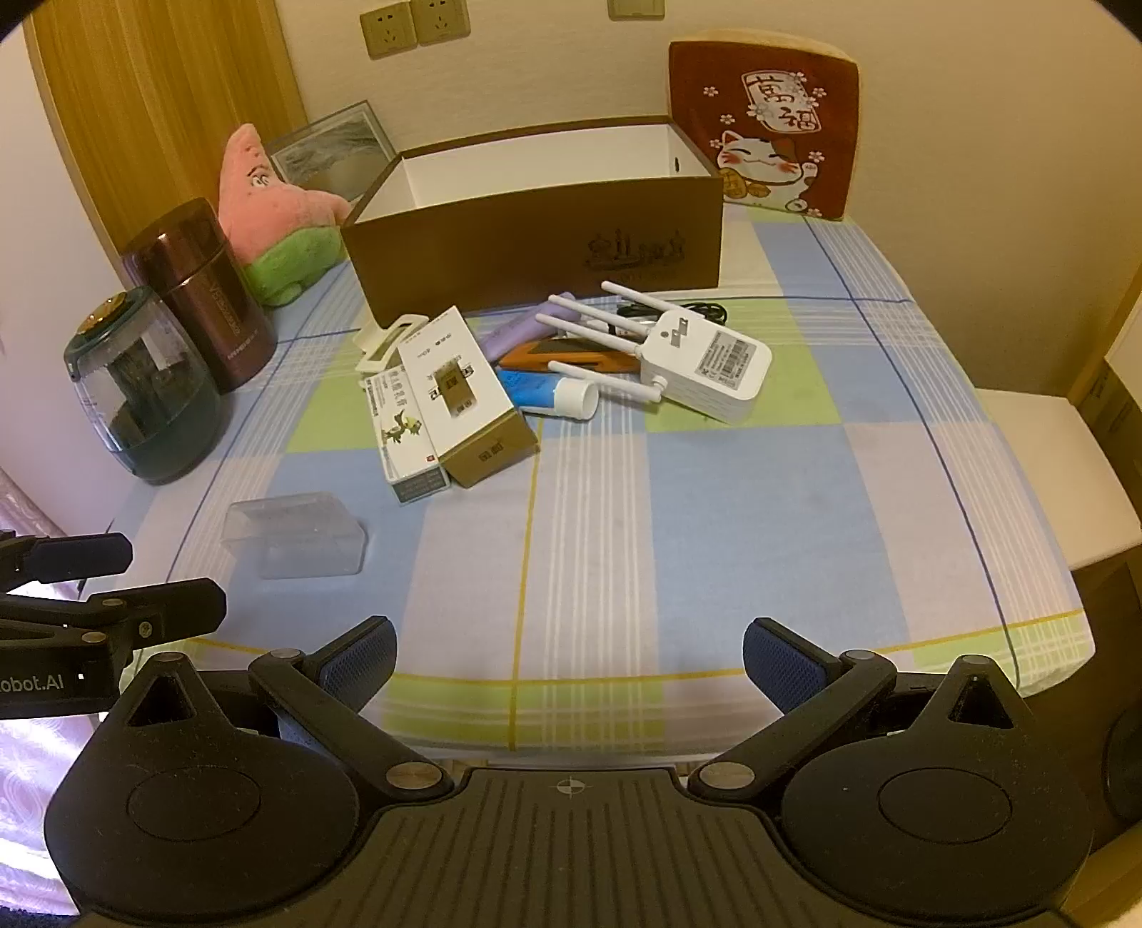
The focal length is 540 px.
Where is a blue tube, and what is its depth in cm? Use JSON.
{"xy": [550, 393], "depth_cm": 36.5}
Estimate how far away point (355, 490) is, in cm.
35.8
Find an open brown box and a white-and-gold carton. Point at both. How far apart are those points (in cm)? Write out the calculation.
Open brown box: pixel (536, 236), depth ≈ 43.0 cm
White-and-gold carton: pixel (465, 393), depth ≈ 34.1 cm
Gap across the image ≈ 16.4 cm
Depth gap = 43.0 − 34.1 = 8.9 cm
Straight-line distance = √(gap across the image² + depth gap²) = √(16.4² + 8.9²) = 18.7 cm
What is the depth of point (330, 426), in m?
0.414
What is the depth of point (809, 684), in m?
0.094
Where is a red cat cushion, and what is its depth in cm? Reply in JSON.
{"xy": [771, 129], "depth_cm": 49.7}
